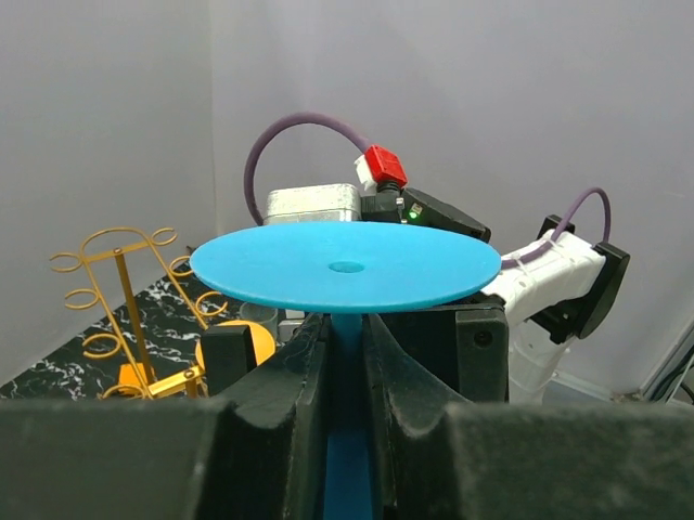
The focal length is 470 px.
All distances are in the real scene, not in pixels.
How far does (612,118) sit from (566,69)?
0.102m

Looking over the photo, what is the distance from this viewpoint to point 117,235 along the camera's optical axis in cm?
91.5

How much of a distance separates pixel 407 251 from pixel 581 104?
28.34 inches

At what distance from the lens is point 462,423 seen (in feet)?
0.117

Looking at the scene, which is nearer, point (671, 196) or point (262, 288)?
point (262, 288)

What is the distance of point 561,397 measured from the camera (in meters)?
0.916

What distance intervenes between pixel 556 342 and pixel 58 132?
78.1 centimetres

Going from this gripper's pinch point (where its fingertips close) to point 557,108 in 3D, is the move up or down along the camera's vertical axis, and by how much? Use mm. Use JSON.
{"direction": "up", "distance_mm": 257}

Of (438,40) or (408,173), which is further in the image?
(408,173)

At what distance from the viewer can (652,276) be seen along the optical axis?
79.4 centimetres

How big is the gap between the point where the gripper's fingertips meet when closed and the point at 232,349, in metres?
0.082

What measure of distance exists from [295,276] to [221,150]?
40.96 inches

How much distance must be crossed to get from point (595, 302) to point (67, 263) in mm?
833

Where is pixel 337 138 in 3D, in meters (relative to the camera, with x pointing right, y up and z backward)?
(-0.018, 0.239, -0.922)

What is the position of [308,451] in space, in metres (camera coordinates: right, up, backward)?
(-0.006, -0.032, -0.077)

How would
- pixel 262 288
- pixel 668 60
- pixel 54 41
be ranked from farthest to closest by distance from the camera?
1. pixel 54 41
2. pixel 668 60
3. pixel 262 288

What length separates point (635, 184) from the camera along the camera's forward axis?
0.733 metres

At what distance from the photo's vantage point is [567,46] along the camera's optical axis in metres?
0.682

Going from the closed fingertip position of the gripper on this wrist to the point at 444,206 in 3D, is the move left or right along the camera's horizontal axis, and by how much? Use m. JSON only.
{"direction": "right", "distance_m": 0.059}

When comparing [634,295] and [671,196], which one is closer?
[671,196]

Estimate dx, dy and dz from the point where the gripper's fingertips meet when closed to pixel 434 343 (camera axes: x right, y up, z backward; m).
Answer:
(0.039, -0.018, -0.058)

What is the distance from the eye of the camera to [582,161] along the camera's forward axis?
0.751 meters

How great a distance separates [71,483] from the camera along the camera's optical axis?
1.20 inches

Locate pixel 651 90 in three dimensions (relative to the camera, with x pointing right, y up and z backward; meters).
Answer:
(0.439, 0.245, -0.665)

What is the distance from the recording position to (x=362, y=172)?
21.5cm

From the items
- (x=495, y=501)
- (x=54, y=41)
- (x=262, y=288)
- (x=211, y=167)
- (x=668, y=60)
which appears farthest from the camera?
(x=211, y=167)

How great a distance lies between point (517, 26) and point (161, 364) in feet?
2.702
